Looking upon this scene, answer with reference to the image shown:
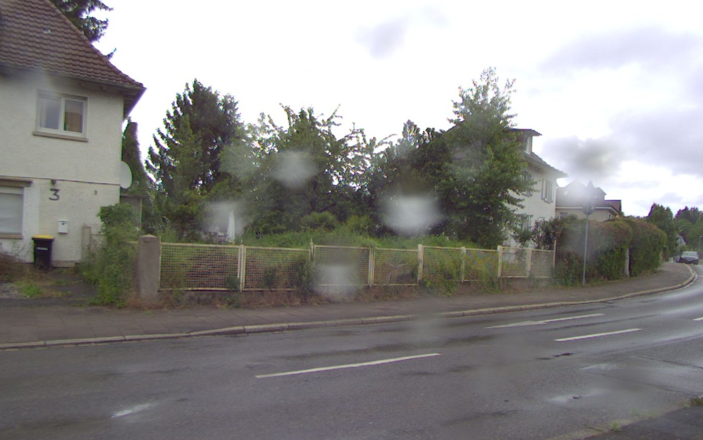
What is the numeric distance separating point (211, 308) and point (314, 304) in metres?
2.45

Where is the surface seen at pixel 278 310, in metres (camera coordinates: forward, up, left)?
(10.99, -1.91, 1.61)

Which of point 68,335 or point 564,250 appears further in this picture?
point 564,250

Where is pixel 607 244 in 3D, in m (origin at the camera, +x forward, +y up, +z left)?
(23.80, -1.11, -11.62)

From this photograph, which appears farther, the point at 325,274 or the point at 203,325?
the point at 325,274

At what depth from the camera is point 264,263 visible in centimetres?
1267

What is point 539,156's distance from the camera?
37.1m

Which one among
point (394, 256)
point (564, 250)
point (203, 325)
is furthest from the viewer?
point (564, 250)

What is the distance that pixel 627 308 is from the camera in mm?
13866

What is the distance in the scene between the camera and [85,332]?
8.13 m

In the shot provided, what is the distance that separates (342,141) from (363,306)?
22322mm

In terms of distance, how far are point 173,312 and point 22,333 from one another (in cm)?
291

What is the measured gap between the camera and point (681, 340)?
5.37 metres

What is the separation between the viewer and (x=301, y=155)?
2823cm

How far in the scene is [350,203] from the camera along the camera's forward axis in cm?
3089

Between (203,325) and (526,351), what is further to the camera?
(203,325)

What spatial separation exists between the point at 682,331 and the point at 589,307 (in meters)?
9.53

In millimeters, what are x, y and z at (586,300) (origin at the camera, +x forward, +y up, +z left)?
(16033, -2403, -7232)

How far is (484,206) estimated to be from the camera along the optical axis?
21613 millimetres

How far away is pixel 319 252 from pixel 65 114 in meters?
9.47

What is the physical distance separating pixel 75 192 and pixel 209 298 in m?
7.13

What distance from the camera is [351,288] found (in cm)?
1388

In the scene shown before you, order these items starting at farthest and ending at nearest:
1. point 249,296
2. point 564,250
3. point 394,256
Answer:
1. point 564,250
2. point 394,256
3. point 249,296
